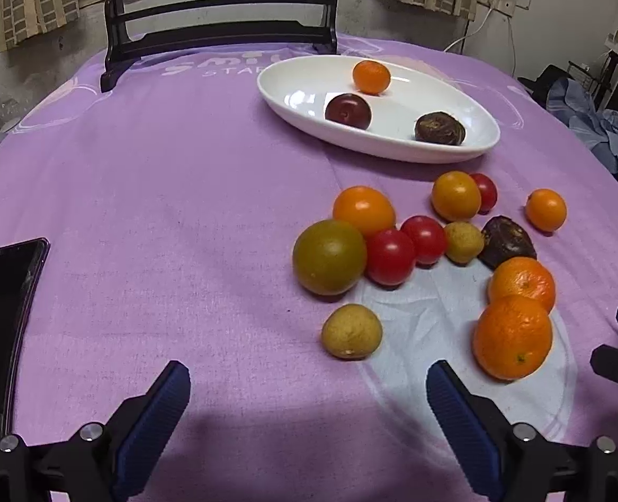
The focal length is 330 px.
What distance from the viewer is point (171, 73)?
377 millimetres

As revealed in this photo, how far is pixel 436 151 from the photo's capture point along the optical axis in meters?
0.226

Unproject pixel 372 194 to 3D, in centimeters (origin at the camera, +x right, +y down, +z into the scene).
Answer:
(3.7, -3.3, 18.7)

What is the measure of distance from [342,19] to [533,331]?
1.167 meters

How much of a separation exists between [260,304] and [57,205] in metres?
0.190

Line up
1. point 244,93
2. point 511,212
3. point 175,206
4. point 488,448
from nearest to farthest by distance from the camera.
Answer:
point 488,448 < point 175,206 < point 511,212 < point 244,93

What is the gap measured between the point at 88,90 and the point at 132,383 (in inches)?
17.85

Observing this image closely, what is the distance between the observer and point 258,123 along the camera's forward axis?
289mm

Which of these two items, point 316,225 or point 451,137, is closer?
point 316,225

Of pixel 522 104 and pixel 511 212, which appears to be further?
pixel 522 104

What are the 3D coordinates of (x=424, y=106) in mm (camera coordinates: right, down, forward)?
(141, -181, 356)

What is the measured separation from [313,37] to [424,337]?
48.4cm

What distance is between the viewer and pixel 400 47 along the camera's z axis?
0.522 m

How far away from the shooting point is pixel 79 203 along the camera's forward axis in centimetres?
20.3

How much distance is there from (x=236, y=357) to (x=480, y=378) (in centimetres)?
12.6

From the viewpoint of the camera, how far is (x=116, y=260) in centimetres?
17.4

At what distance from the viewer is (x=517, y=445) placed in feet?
0.194

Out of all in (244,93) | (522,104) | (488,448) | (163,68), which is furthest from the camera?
(522,104)

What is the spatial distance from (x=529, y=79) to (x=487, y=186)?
1.317 m

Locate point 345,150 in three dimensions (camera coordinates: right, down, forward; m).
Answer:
(0.030, -0.086, 0.267)

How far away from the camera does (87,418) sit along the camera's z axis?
0.113 meters

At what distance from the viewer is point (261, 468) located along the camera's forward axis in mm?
112

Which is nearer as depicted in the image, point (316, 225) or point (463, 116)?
point (316, 225)
